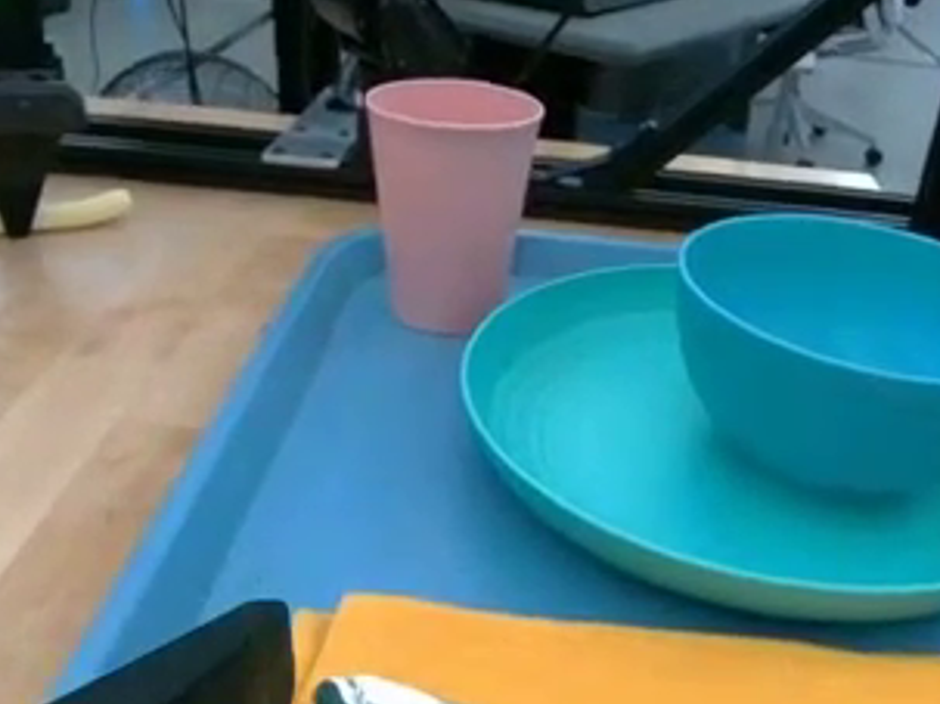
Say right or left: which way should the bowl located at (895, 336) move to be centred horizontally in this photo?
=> Left
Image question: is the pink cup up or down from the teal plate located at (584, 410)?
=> Up
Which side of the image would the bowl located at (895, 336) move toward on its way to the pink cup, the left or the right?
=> Left
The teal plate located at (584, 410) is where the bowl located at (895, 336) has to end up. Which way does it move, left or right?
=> Left
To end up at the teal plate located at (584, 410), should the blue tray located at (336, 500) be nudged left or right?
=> Right
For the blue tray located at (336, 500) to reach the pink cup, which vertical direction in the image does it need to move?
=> Up
